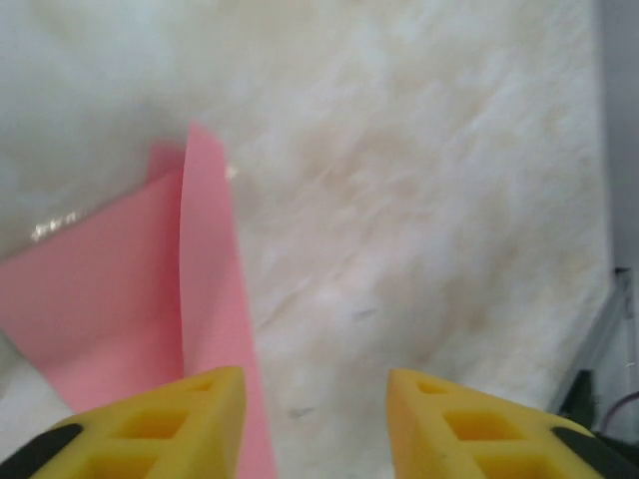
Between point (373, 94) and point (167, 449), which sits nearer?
point (167, 449)

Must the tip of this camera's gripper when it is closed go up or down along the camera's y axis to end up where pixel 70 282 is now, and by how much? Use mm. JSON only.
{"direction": "up", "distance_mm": 23}

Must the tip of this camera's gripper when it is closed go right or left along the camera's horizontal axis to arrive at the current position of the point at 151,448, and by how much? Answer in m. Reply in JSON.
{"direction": "left", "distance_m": 0.025}

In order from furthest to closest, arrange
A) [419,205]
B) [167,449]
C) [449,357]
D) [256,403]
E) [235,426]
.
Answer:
[449,357], [419,205], [256,403], [235,426], [167,449]

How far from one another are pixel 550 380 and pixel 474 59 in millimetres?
302

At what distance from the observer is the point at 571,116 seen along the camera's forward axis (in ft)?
1.24

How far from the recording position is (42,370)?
10.6 cm

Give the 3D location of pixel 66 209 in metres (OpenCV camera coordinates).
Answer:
(-0.069, -0.009, 0.108)

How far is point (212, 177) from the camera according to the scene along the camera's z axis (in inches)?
5.37

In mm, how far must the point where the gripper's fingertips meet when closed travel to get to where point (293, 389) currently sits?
76

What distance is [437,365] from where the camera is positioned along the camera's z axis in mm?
237

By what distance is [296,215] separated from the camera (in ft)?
0.53

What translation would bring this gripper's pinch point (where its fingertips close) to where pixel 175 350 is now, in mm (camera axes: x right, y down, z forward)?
(-47, 2, 36)

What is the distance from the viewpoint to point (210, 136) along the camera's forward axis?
0.443 ft

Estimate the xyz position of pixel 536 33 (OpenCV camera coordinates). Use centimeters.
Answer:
(18.1, -17.0, 31.5)

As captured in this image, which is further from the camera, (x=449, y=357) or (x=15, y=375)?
(x=449, y=357)

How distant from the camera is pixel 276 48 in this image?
151 mm

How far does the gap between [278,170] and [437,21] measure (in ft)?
0.48

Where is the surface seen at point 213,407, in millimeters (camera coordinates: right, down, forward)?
(-18, 30, 70)

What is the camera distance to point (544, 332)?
35.2cm

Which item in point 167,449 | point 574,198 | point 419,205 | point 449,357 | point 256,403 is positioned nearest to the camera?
point 167,449

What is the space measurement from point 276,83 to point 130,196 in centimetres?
7.1

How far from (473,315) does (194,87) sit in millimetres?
223

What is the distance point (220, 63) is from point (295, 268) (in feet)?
0.27

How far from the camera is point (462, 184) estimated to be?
24.7 centimetres

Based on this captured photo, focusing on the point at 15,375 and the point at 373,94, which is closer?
the point at 15,375

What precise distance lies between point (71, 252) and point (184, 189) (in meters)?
0.04
